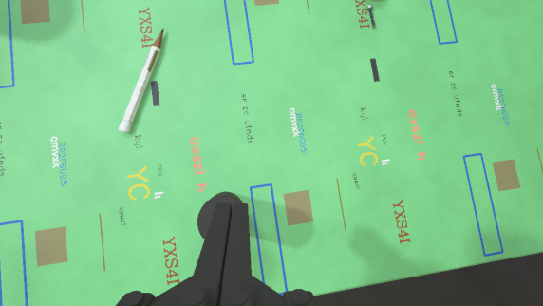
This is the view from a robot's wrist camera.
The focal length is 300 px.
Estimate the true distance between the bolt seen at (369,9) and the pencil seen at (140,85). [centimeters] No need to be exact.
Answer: Around 22 centimeters.
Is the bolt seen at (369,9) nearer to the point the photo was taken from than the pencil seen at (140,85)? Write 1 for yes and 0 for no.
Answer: 0
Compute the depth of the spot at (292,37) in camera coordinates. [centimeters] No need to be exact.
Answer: Around 27 centimeters.
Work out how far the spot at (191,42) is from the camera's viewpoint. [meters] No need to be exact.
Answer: Around 0.26 meters.
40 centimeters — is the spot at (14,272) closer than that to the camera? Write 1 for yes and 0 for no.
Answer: 1
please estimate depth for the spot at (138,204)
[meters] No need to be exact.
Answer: Around 0.24 meters.
